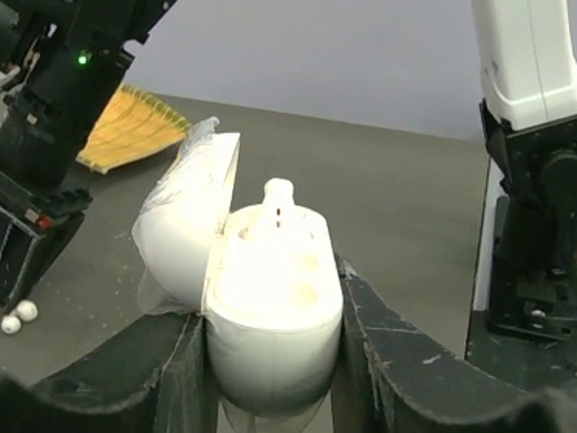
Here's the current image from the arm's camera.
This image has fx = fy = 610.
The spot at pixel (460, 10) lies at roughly 0.73 m from the camera.
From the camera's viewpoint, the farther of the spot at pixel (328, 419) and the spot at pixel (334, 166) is the spot at pixel (334, 166).
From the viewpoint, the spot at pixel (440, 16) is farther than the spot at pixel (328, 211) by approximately 0.15 m.
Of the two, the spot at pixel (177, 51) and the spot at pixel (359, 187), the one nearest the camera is the spot at pixel (359, 187).
